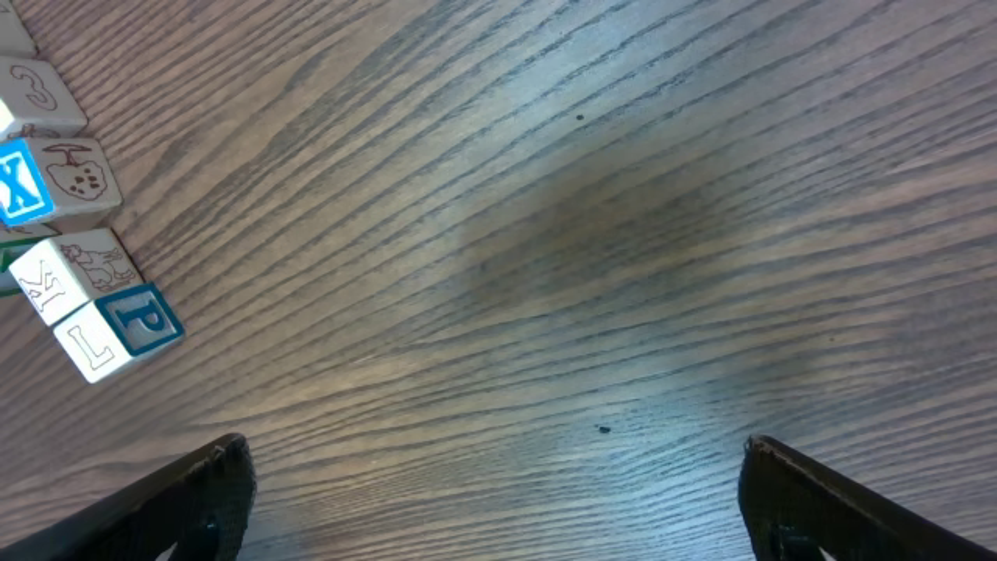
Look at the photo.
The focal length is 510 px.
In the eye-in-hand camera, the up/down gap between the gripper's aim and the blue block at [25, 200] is 16mm up.
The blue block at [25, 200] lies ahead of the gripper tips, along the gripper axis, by 123mm.
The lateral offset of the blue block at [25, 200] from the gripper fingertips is 189mm to the left.
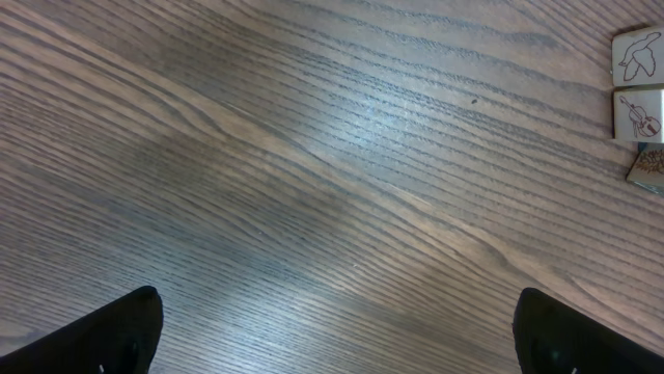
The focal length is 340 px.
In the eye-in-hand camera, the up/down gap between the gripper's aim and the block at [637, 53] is 57mm up.
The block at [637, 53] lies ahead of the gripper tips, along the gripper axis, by 131mm.
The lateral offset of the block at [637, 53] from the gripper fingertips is 171mm to the right.
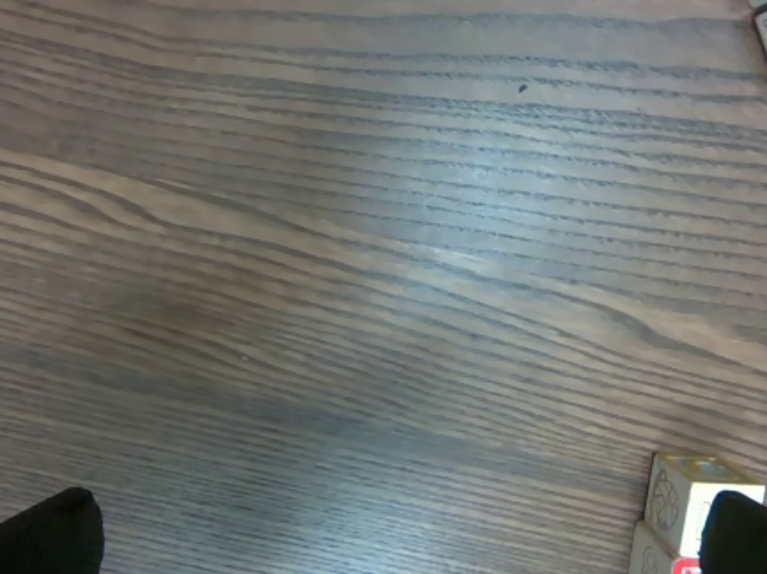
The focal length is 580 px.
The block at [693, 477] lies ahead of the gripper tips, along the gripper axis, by 99mm.
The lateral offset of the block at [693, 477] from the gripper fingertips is 115mm to the right.
